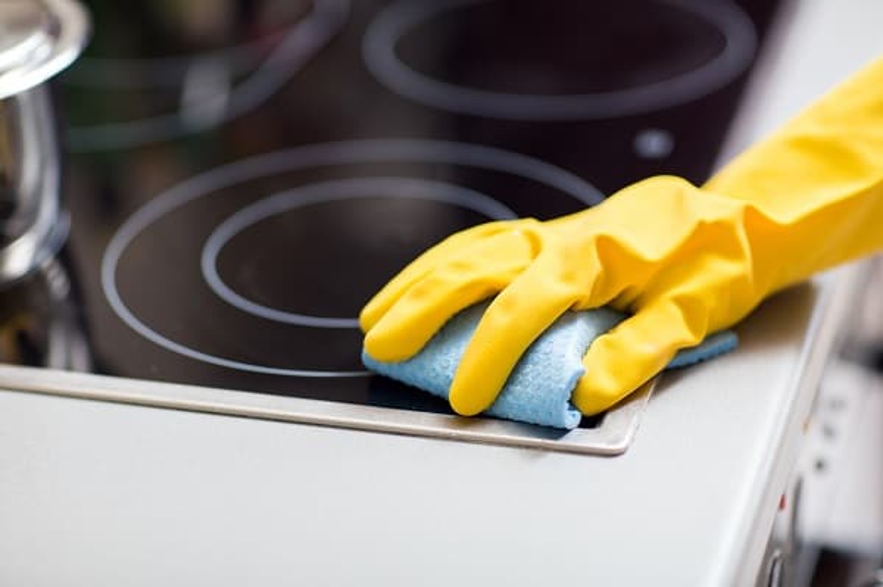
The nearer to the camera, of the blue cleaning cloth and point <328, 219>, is the blue cleaning cloth.
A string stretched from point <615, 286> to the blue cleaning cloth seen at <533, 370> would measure 0.063 metres.
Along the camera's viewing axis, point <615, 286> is 0.980 metres out.
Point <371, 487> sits 0.928 metres from the camera.
